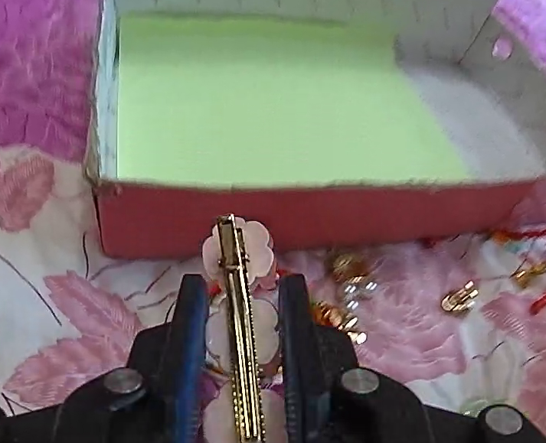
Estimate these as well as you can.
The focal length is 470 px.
From where the camera stands, is the point at (56,182) or the point at (155,69) closer? Use a full sentence.
Answer: Checking the point at (56,182) against the point at (155,69), the one with less depth is the point at (56,182).
Find the open red cardboard box and give the pixel.
Answer: (325,216)
